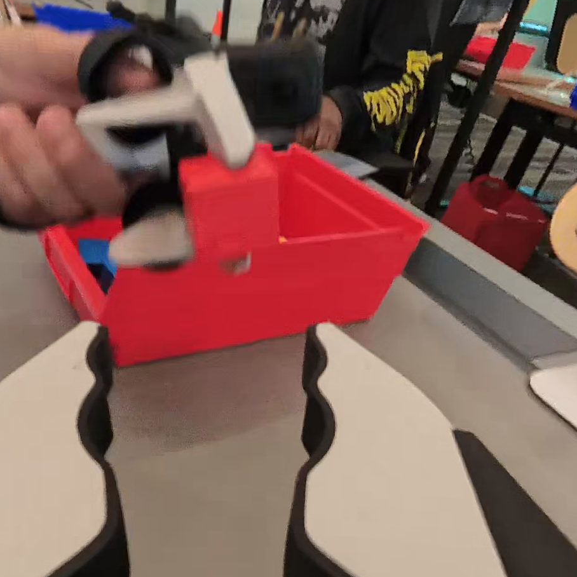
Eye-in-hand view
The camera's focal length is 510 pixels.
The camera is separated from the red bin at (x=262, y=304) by forty-one centimetres.
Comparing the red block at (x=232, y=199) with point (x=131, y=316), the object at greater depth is point (x=131, y=316).
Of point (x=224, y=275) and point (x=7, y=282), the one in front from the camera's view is point (x=224, y=275).
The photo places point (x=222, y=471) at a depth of thirty-one centimetres.
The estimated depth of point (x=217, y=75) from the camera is twenty centimetres.
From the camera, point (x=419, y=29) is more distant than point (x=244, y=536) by ninety-nine centimetres.
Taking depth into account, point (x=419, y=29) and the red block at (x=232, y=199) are one hundred twenty-three centimetres apart.
